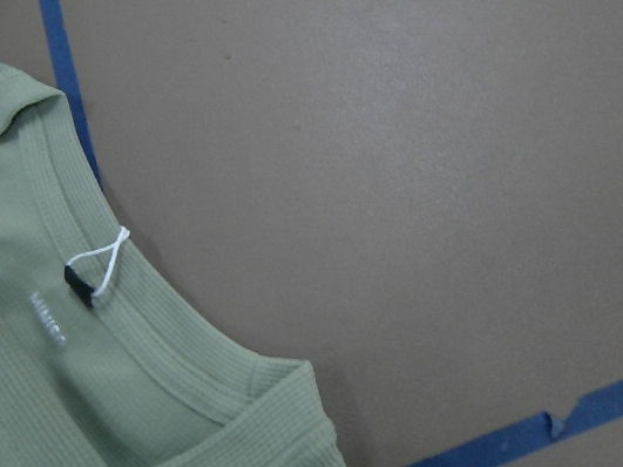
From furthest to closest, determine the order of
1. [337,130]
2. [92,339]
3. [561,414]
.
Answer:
[337,130] > [92,339] > [561,414]

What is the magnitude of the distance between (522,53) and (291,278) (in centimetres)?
13.5

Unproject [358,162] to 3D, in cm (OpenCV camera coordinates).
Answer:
(1.9, -2.9, 21.8)

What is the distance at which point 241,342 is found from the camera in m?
0.197

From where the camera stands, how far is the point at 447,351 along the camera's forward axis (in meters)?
0.188

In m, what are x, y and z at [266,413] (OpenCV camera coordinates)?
(-0.015, 0.060, 0.184)

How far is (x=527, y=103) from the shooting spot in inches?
8.59

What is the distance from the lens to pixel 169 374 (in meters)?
0.194

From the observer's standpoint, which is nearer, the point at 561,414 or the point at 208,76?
the point at 561,414

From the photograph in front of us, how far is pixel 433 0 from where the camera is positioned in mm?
242

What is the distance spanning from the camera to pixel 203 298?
0.671 ft

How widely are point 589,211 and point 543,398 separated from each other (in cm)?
7.0

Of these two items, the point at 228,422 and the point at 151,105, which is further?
the point at 151,105

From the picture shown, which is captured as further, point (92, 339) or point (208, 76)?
point (208, 76)

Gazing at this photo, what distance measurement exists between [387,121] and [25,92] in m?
0.162

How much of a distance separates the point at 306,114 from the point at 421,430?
0.426ft

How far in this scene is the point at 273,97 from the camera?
0.764 feet

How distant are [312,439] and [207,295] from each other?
6.5cm

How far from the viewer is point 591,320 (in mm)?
187

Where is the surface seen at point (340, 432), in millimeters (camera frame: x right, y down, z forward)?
(10, 66, 183)

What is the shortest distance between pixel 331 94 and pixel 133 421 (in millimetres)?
149

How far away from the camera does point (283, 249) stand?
208 mm

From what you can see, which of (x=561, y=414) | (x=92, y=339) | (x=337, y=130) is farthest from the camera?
(x=337, y=130)
